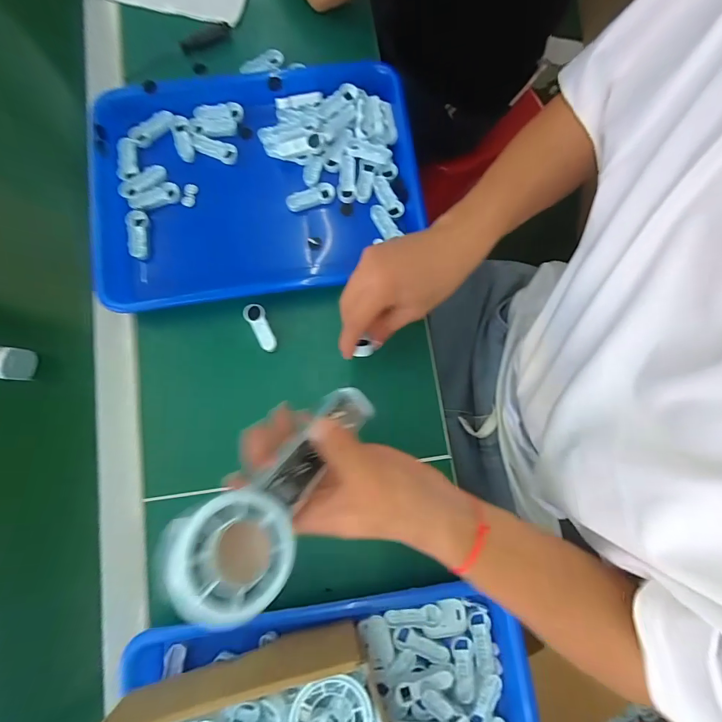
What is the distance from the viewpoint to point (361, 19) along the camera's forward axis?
0.44 metres

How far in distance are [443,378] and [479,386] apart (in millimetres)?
46

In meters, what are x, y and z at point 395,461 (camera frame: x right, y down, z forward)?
(0.023, 0.067, 0.254)

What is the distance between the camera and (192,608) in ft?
0.56

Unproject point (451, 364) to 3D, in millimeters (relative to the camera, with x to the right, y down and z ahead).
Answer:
(113, 4, 479)

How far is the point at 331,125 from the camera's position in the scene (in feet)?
1.33

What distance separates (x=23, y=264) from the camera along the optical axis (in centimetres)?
106.3

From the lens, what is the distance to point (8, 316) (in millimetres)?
1152

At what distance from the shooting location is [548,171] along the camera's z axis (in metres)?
0.32

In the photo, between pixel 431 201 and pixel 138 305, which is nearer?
pixel 138 305

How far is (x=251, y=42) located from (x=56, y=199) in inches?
34.86

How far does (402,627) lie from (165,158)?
0.52 m

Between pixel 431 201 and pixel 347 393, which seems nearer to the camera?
pixel 347 393

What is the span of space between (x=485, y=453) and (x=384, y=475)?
24.7cm

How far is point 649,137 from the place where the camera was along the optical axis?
0.24m

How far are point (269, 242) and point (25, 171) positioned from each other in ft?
3.15

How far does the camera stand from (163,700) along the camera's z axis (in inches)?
10.43

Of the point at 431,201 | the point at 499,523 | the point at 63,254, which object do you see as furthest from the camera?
the point at 63,254

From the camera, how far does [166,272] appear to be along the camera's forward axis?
0.39 m

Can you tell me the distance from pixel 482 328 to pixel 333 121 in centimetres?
28.5

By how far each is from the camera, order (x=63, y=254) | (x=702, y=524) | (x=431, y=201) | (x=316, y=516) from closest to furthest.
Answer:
(x=702, y=524), (x=316, y=516), (x=431, y=201), (x=63, y=254)

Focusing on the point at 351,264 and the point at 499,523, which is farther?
the point at 351,264

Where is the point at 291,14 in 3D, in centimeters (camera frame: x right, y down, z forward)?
(-8.2, -41.1, 45.2)
